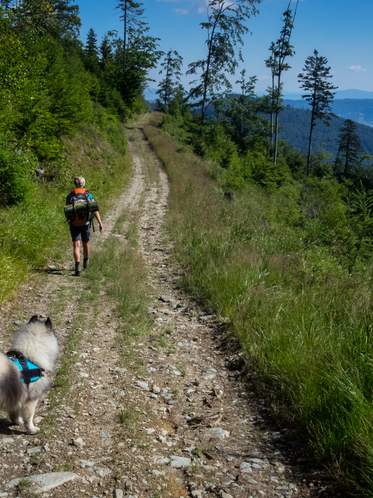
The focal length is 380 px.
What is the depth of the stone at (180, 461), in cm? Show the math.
Edge pixels: (170, 461), (191, 463)
Actual size: about 18.5 cm
Size in the image = sqrt((191 - 170)^2 + (463 - 461)^2) = 21 px
Distance = focal length * actual size / size in the image = 380 * 18.5 / 21 = 334.8 cm
